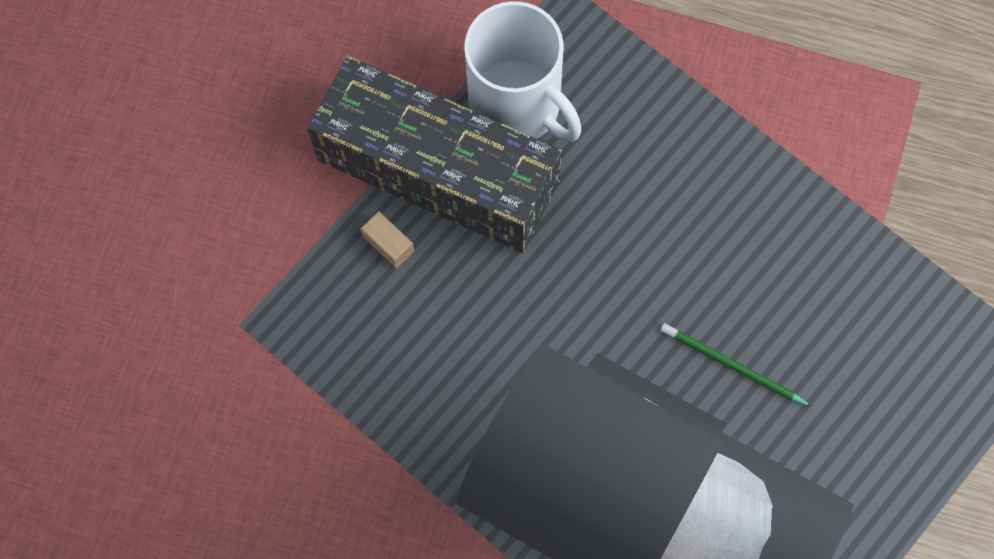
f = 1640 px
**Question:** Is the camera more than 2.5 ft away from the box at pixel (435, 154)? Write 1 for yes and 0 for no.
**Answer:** 1

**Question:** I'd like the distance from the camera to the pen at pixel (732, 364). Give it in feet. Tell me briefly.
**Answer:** 4.4 ft.

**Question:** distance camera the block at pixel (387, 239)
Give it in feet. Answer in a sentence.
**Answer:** It's roughly 4.4 ft from the lens.

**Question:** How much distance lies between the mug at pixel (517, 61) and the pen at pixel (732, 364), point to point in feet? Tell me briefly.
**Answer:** Around 1.1 ft.

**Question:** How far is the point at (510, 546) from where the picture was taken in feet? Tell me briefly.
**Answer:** Approximately 4.3 ft.

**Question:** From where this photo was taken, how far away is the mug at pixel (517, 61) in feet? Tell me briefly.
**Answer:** Maybe 4.6 ft.

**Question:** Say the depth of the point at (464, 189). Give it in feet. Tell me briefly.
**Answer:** Maybe 4.3 ft.

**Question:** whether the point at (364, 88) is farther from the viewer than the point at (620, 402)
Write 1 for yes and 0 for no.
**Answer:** 1

